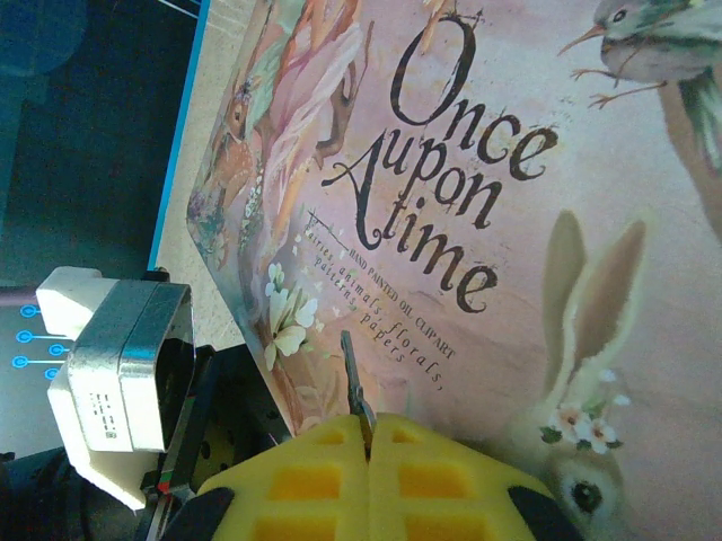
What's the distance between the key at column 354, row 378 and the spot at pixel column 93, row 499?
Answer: Estimated: 131 millimeters.
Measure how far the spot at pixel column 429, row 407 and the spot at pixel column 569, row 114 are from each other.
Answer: Roughly 64 millimeters in a straight line.
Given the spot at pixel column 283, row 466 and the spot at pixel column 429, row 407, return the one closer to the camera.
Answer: Pretty sure it's the spot at pixel column 283, row 466.
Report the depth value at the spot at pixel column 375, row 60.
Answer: 127 millimeters.
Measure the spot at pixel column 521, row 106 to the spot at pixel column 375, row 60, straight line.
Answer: That's roughly 56 millimeters.
